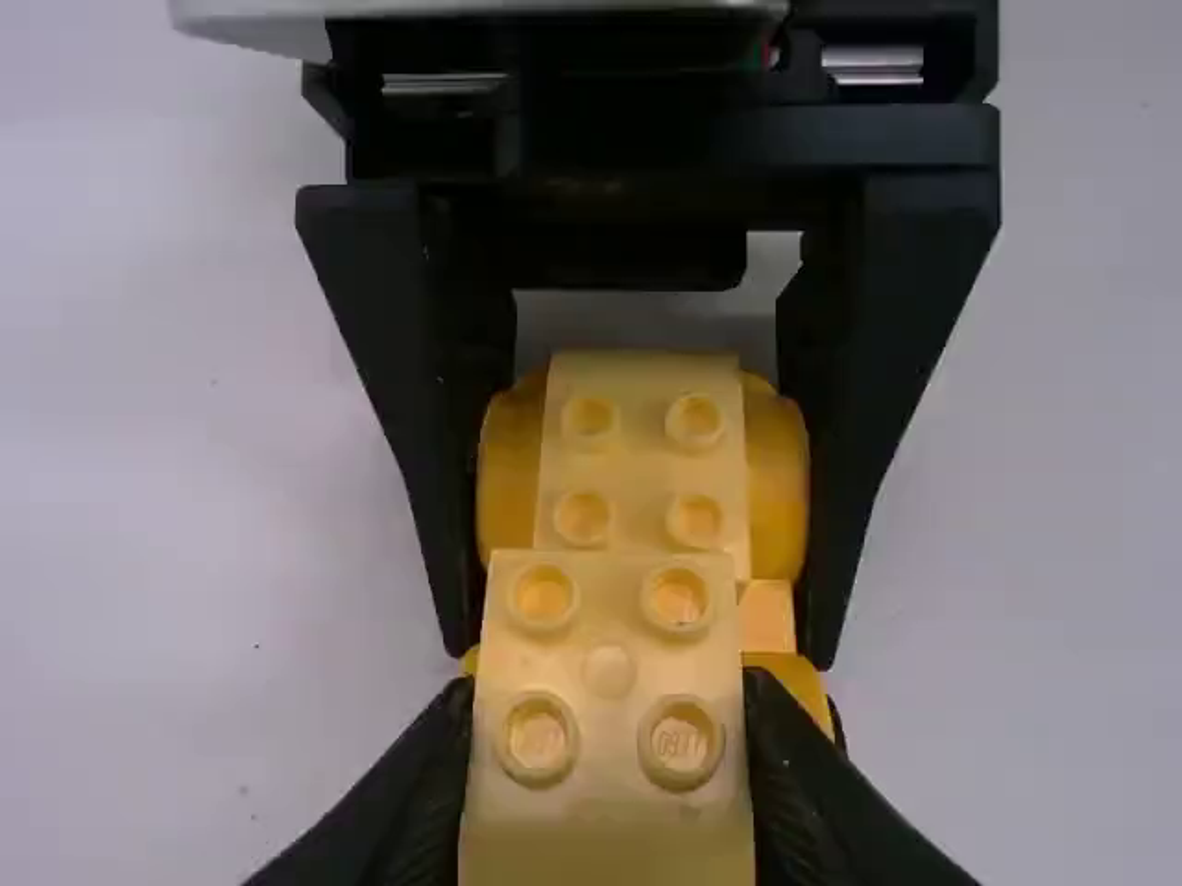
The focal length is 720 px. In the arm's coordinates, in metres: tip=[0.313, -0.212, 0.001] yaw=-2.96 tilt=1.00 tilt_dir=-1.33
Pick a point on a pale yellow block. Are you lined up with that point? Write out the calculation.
Pale yellow block: at (610, 746)
Going straight down, the gripper lands at: (610, 711)
Error right in the image ≈ 0.001 m
Error up in the image ≈ -0.006 m
Image right, in the arm's axes = (cos(yaw), sin(yaw)) = (cos(-2.96), sin(-2.96)) = (-0.984, -0.181)
Image up, in the arm's axes = (-sin(yaw), cos(yaw)) = (0.181, -0.984)
Move = error right × image right + error up × image up = 0.001 × (-0.984, -0.181) + (-0.006) × (0.181, -0.984) = (-0.002, 0.006) m
New position = tip + move = (0.313, -0.212) + (-0.002, 0.006) = (0.311, -0.206) m
Length of the move = √((-0.002)² + 0.006²) = 0.006 m
Lined up (within 0.02 m)? 0.006 < 0.02, so yes
